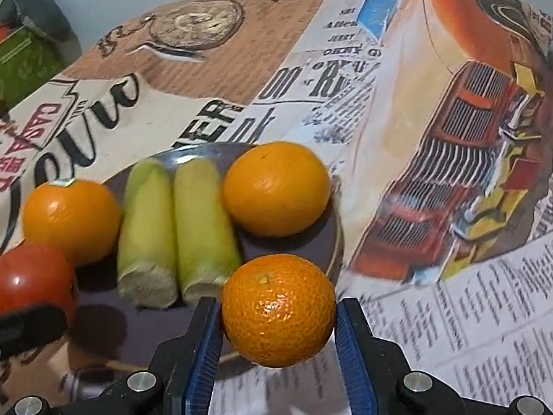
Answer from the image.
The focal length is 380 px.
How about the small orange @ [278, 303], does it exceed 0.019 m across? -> yes
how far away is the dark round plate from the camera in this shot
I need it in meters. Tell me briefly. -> Around 0.205 m.
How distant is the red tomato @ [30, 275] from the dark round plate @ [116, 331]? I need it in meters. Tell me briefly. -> Somewhere around 0.075 m.
